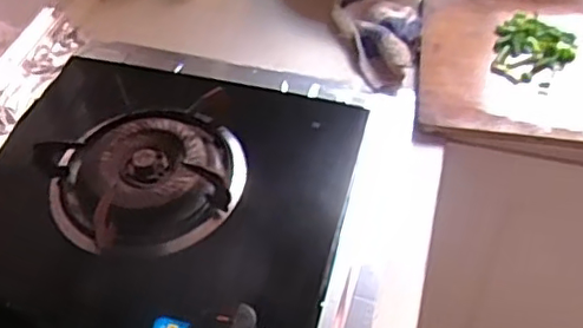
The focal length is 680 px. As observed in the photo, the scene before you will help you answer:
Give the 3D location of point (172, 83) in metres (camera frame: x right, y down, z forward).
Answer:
(-0.154, -0.105, 0.870)

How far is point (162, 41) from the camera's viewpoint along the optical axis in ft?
3.081

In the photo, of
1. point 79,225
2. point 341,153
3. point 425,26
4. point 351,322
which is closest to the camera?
point 351,322

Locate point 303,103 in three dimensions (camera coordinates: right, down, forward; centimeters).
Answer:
(1.5, -7.6, 83.8)

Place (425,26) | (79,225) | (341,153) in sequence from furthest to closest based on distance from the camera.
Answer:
1. (425,26)
2. (341,153)
3. (79,225)

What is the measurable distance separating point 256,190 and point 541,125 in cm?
33.5

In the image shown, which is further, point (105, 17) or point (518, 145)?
point (105, 17)

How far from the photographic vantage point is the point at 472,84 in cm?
83.2

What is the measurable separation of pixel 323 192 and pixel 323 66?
0.203 meters

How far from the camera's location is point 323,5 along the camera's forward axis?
1.027 metres

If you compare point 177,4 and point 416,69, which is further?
point 177,4

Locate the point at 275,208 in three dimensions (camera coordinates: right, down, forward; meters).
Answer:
(-0.018, 0.047, 0.751)

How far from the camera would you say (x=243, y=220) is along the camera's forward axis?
0.748 meters

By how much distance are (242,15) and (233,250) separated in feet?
1.190

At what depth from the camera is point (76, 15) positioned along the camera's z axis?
0.938 m

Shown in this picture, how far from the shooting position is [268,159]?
780 mm

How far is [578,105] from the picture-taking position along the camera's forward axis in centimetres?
80.0

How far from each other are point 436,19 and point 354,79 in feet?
0.557

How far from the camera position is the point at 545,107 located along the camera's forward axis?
0.797 m

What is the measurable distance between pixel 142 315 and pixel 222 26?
41.1 centimetres

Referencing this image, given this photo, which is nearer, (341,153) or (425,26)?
(341,153)

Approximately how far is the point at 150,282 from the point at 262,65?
317mm

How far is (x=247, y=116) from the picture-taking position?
819 mm
